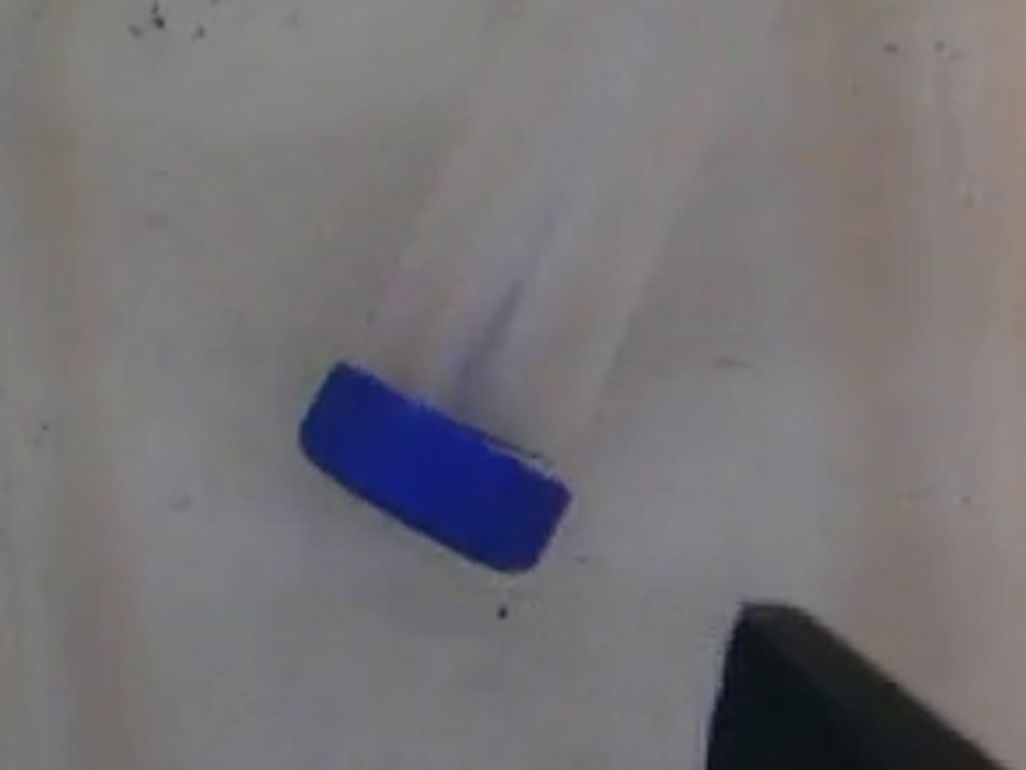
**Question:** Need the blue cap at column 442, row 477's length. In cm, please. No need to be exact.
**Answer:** Approximately 3 cm.

